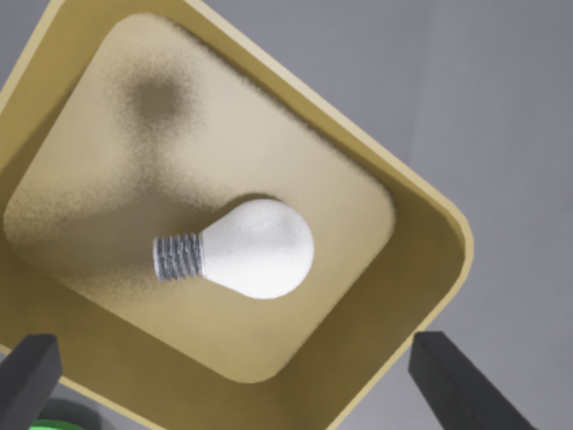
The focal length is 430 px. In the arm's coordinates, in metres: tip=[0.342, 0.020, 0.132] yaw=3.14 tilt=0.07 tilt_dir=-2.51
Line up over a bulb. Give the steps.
Bulb: pixel (242, 250)
Where the gripper would land: (217, 197)
Offset right in the image: about 0.011 m
Offset up in the image: about -0.016 m
Image right, in the arm's axes = (cos(yaw), sin(yaw)) = (cos(3.14), sin(3.14)) = (-1.000, 0.002)
Image up, in the arm's axes = (-sin(yaw), cos(yaw)) = (-0.002, -1.000)
Move = offset right * image right + offset up * image up = 0.011 * (-1.000, 0.002) + (-0.016) * (-0.002, -1.000) = (-0.011, 0.016) m
New position = tip + move = (0.342, 0.020) + (-0.011, 0.016) = (0.331, 0.036) m
Distance to move = sqrt((-0.011)^2 + 0.016^2) = 0.019 m
Lined up to begin with (within 0.02 m)? 0.019 < 0.02, so yes
